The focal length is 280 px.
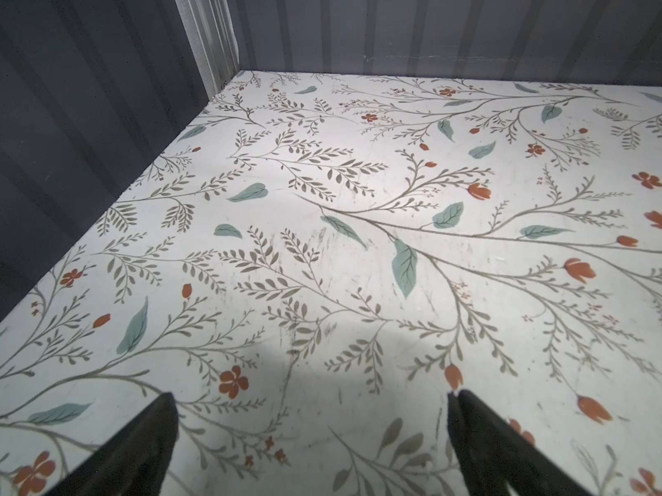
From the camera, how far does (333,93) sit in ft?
1.025

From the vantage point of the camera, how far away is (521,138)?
248 mm

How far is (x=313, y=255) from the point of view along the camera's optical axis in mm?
181

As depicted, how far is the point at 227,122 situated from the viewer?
286 millimetres

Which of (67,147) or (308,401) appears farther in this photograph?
(67,147)

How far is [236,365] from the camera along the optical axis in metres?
0.141

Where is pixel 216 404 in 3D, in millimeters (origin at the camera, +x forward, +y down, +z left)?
(130, 70, 56)

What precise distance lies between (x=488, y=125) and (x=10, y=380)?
37.8 cm

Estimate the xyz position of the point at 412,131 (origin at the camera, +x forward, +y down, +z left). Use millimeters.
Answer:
(262, -100, -74)

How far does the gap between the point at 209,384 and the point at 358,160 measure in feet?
0.619

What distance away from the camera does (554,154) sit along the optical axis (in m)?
0.234

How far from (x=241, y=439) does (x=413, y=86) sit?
0.339 metres

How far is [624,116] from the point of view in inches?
10.30

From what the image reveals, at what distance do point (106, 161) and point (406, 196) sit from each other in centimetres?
29.2

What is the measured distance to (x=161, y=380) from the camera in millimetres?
137

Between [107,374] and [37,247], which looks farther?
[37,247]

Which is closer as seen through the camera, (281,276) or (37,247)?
(281,276)

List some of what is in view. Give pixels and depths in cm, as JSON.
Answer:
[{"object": "floral tabletop", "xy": [345, 215], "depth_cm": 20.1}]
